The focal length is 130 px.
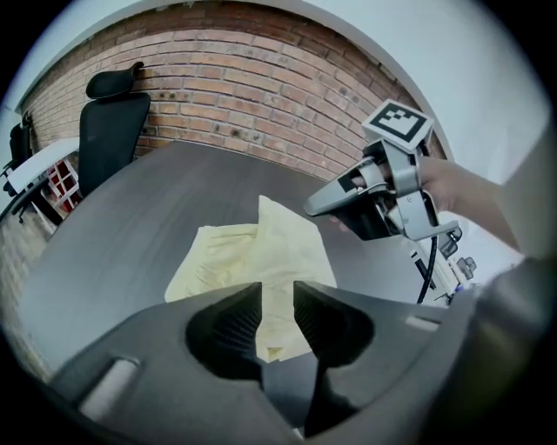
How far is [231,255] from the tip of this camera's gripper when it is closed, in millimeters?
135

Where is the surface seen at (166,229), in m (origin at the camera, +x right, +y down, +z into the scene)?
(-0.205, 0.020, 0.200)

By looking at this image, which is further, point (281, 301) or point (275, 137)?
point (275, 137)

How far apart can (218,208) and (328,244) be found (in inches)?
11.21

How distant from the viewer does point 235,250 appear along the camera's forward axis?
22.1 cm

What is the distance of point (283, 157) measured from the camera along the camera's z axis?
0.619 metres

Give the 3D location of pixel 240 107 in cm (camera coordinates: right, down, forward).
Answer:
(-15.9, -47.2, 45.0)

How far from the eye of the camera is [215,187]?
33.6cm

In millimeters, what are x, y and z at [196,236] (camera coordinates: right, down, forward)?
(-146, 34, 213)

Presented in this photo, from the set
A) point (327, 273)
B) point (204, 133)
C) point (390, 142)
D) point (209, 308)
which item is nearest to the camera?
point (209, 308)

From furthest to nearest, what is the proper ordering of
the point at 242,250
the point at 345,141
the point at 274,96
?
the point at 345,141 → the point at 274,96 → the point at 242,250

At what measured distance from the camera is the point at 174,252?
178mm

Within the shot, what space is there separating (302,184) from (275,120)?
0.313m

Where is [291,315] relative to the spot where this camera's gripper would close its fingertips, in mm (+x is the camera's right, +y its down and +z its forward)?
(14, 98, 67)

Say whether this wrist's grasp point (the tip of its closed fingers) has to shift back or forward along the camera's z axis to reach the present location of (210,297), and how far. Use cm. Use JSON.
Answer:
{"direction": "back", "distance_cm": 4.8}

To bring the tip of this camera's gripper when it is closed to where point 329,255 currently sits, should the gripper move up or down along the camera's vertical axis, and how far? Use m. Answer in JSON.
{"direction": "down", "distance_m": 0.036}

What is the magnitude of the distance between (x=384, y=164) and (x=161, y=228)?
35.0 centimetres

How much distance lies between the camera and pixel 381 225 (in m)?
0.145

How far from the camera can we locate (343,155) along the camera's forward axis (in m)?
0.620

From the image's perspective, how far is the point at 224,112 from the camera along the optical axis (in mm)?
455

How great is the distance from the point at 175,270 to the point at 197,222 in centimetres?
10.3

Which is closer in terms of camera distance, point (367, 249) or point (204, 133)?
point (367, 249)

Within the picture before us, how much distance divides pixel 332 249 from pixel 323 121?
56.4 centimetres

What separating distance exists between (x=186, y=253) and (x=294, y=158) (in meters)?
0.613

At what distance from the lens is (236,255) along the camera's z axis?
0.215 meters

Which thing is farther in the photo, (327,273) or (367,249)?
(367,249)

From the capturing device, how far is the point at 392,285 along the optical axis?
0.954 ft
